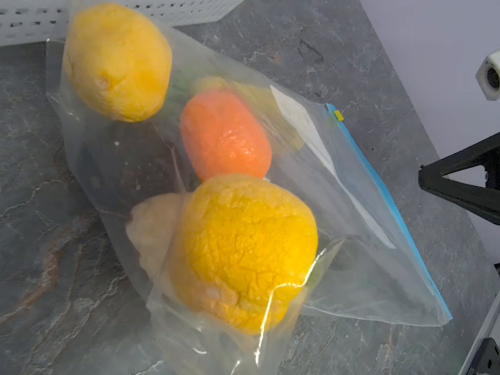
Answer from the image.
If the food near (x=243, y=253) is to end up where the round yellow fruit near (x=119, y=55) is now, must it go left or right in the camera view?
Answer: left
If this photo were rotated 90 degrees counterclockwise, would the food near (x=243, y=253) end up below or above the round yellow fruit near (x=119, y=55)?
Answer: above
